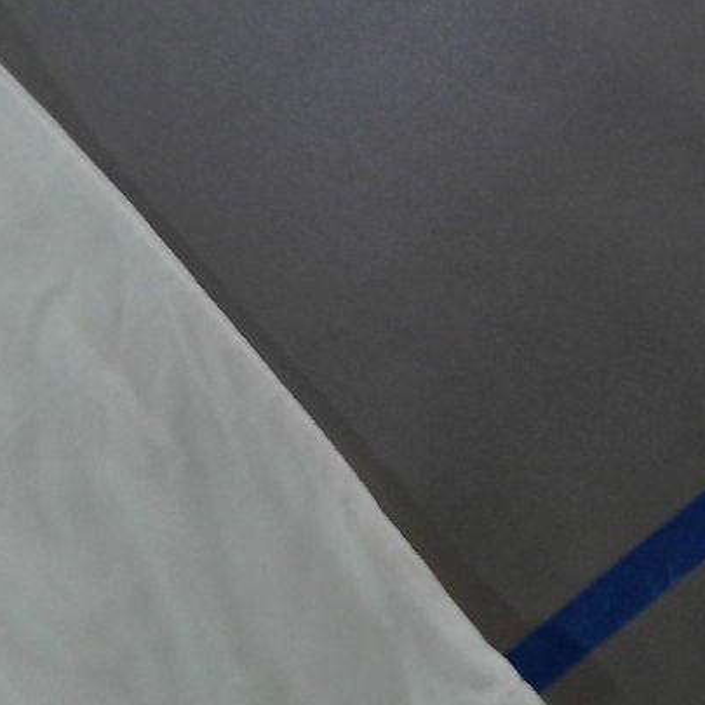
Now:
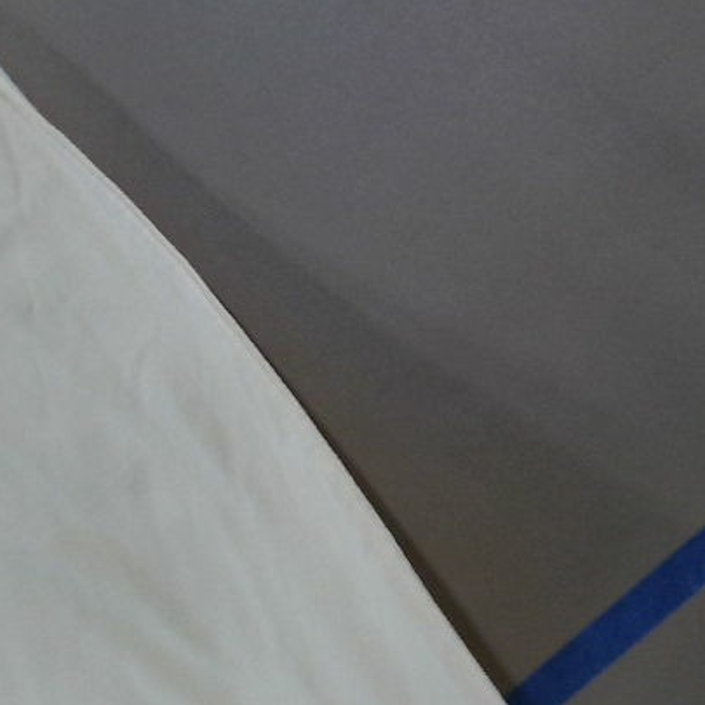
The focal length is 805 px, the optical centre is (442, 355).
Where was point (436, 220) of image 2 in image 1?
[380, 159]
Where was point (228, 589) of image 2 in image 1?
[119, 575]
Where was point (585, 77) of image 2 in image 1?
[556, 5]
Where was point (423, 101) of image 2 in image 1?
[373, 27]
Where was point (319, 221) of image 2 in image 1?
[249, 157]
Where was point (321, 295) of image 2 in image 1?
[246, 239]
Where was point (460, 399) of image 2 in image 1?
[398, 362]
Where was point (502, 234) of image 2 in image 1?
[454, 176]
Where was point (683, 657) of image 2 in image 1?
[642, 670]
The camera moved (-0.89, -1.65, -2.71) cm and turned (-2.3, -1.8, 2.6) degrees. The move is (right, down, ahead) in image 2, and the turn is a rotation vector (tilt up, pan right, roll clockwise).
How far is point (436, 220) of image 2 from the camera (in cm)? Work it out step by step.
Match in image 1: (380, 159)
Lens distortion: small
Corrected for the turn = (380, 159) rotated by (2.3, 1.8, -2.6) degrees = (395, 127)
Parallax in y = 127 - 220 = -93 px
Pixels from centre = 127 - 355 = -228 px
Depth = (focal length · move down - pixels from centre · move ahead) / parallax = (805 · (-1.65) - (-228) · (-2.71)) / (-93) = (-1328.25 - 617.88) / (-93) = -1946.13 / (-93) = 20.9 cm
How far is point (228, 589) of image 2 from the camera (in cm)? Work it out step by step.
Match in image 1: (119, 575)
Lens distortion: small
Corrected for the turn = (119, 575) rotated by (2.3, 1.8, -2.6) degrees = (160, 552)
Parallax in x = 160 - 228 = -68 px
Pixels from centre = 160 - 442 = -282 px
Depth = (focal length · move right - pixels from centre · move ahead) / parallax = (805 · (-0.89) - (-282) · (-2.71)) / (-68) = (-716.45 - 764.22) / (-68) = -1480.67 / (-68) = 21.8 cm
